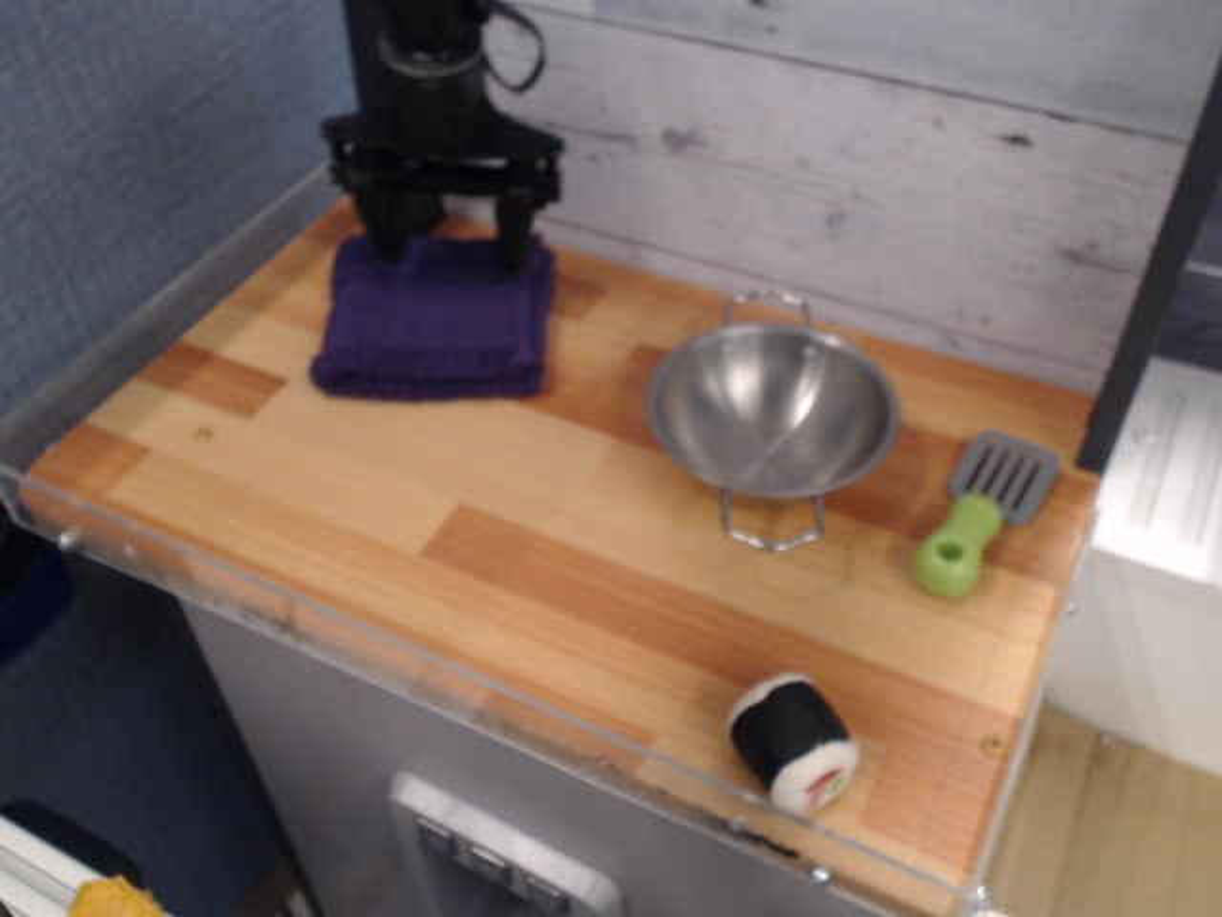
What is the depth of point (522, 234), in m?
0.51
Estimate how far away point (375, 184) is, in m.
0.50
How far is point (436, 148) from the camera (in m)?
0.48
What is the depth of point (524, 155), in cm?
48.4
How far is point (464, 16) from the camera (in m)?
0.44
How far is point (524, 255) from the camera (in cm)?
52.3
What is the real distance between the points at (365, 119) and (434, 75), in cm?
6.6
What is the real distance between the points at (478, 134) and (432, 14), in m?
0.07
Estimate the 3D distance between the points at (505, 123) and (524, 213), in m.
0.04
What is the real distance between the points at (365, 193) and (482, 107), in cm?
6.2
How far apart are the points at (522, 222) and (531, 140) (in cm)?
3.6
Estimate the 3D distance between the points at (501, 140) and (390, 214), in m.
0.06
